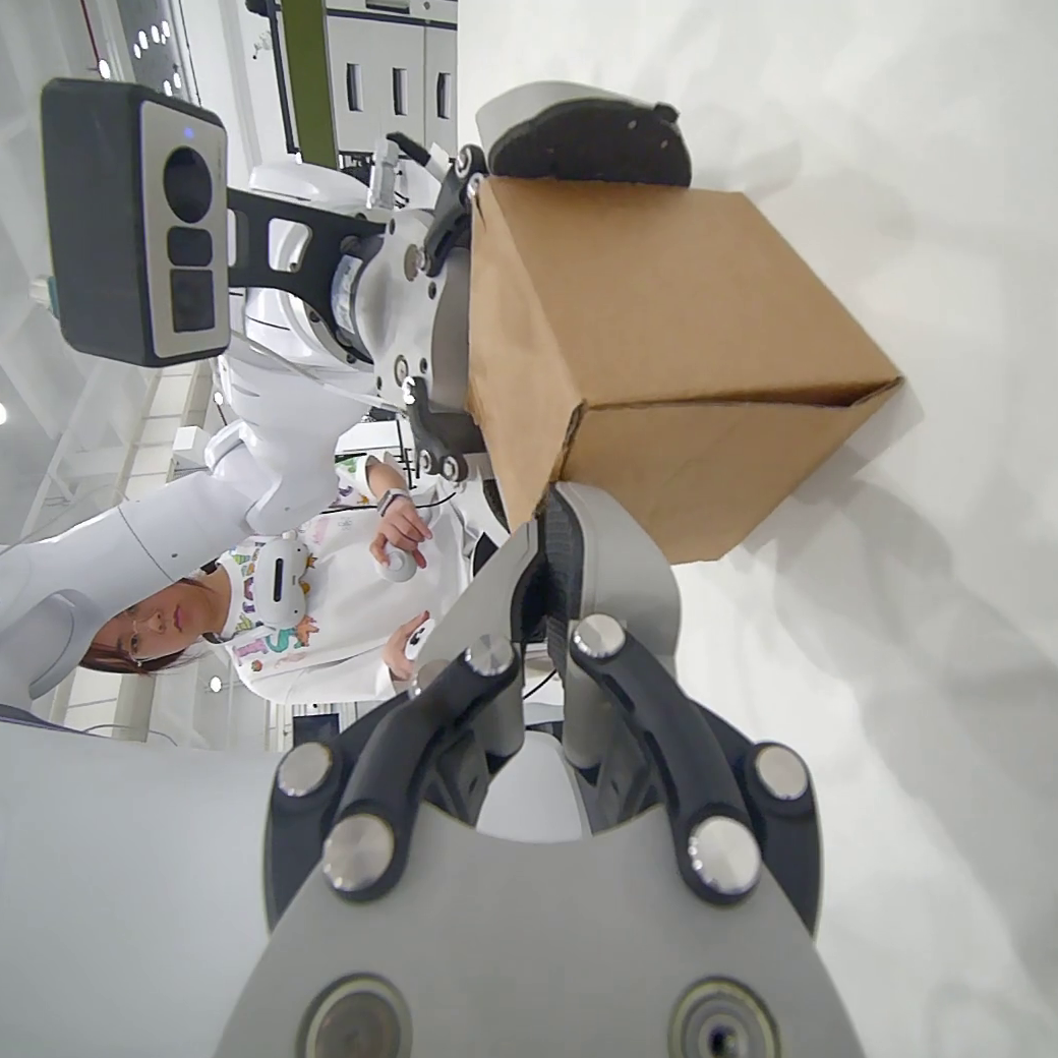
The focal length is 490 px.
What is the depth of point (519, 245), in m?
0.109
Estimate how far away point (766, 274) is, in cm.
11.9
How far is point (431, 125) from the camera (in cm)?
119.7
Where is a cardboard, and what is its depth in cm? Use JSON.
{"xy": [655, 352], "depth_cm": 9.7}
